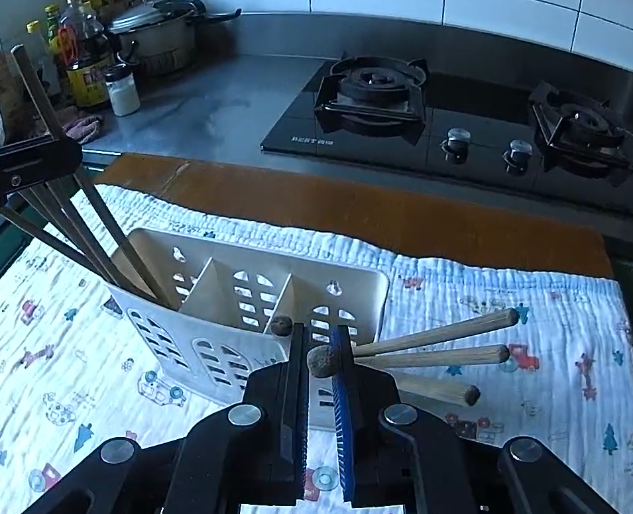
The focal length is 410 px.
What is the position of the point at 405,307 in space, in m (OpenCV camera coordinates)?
(0.091, 0.051, 0.409)

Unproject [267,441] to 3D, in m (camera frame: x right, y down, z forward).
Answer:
(-0.011, 0.041, 0.084)

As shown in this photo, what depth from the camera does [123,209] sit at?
1.752ft

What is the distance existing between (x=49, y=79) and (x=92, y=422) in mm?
827

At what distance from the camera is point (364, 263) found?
0.449m

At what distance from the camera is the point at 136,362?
1.213ft

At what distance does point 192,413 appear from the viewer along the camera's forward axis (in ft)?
1.094

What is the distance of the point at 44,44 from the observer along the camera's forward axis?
0.744 metres

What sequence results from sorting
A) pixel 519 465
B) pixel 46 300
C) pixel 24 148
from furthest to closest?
pixel 46 300 > pixel 24 148 > pixel 519 465

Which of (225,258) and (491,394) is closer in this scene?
(225,258)

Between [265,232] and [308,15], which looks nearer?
[265,232]

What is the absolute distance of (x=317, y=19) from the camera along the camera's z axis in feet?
2.889

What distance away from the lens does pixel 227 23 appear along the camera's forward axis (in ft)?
3.102

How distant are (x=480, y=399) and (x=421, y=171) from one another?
373 mm

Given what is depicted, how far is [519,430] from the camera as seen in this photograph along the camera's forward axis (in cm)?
30.8

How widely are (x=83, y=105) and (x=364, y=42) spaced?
69.2 centimetres

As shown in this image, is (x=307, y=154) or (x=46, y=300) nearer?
(x=46, y=300)

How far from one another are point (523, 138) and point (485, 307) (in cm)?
43.6

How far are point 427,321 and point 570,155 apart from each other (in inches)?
19.55

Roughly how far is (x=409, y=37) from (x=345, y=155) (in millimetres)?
453

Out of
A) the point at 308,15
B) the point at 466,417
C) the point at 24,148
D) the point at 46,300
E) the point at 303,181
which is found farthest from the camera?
the point at 308,15

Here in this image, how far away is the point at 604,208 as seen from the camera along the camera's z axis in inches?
21.13

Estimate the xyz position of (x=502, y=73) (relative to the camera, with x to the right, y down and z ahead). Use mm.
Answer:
(448, -432, 834)
